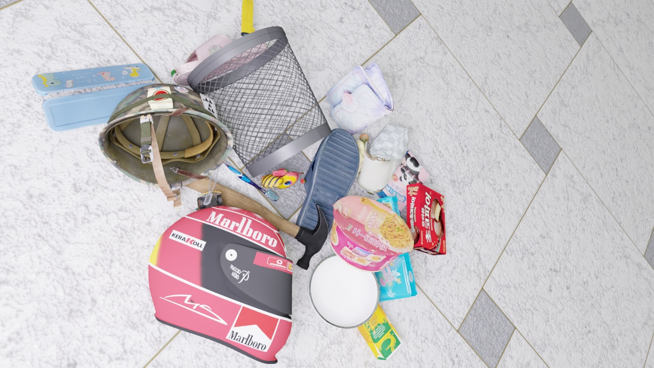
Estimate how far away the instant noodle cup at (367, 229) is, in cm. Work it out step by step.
Endpoints: (330, 238), (413, 238)
Actual size ≈ 17.4 cm
Size in pixels = 413 - 330 = 83 px
Focal length ≈ 470 px
Distance = focal length * actual size / size in pixels = 470 * 17.4 / 83 = 98.5 cm
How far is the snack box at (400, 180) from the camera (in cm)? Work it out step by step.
Endpoints: (411, 151), (379, 197)
Actual size ≈ 14.0 cm
Size in pixels = sqrt((411 - 379)^2 + (197 - 151)^2) = 56 px
Distance = focal length * actual size / size in pixels = 470 * 14.0 / 56 = 117.5 cm
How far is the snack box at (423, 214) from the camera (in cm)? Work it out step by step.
Endpoints: (426, 186), (426, 253)
Actual size ≈ 16.4 cm
Size in pixels = 253 - 186 = 67 px
Distance = focal length * actual size / size in pixels = 470 * 16.4 / 67 = 115.0 cm
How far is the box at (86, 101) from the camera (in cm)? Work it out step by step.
Endpoints: (35, 90), (154, 76)
Actual size ≈ 22.5 cm
Size in pixels = sqrt((154 - 35)^2 + (90 - 76)^2) = 120 px
Distance = focal length * actual size / size in pixels = 470 * 22.5 / 120 = 88.1 cm
